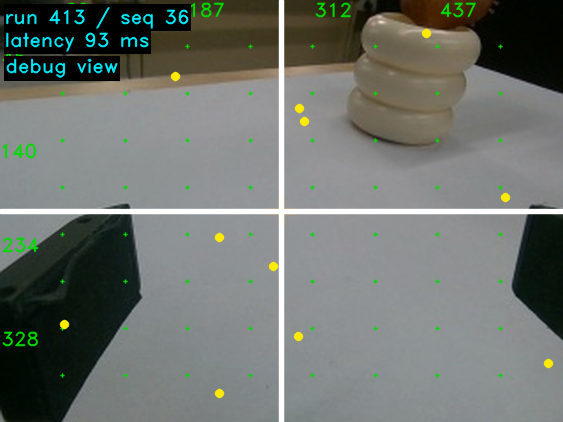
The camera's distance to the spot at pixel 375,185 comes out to 295mm.
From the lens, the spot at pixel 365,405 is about 153mm away.
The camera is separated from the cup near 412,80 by 325mm.
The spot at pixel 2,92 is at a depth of 397mm.
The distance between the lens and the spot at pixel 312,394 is 155mm.
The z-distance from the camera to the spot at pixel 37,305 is 59mm.
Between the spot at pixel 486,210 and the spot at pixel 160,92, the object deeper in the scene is the spot at pixel 160,92.
